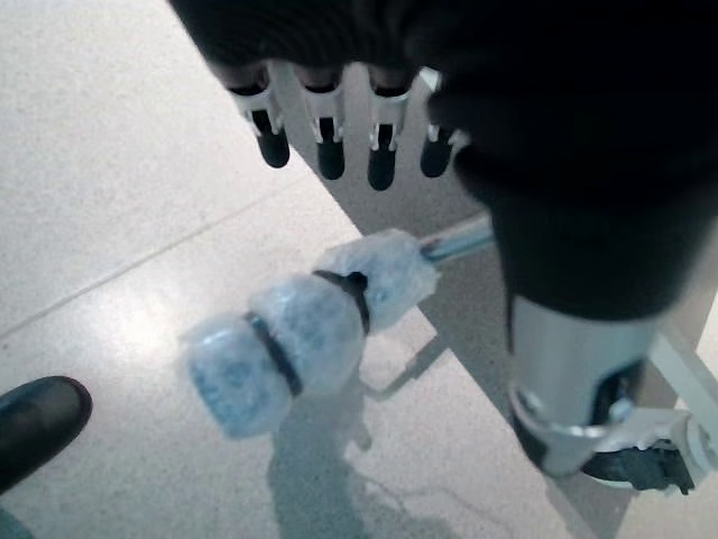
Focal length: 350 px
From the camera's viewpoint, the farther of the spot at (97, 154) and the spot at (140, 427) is the spot at (97, 154).
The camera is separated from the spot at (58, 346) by 358mm.
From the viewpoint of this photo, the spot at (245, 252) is 449mm away.
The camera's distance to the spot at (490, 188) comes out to 68mm.
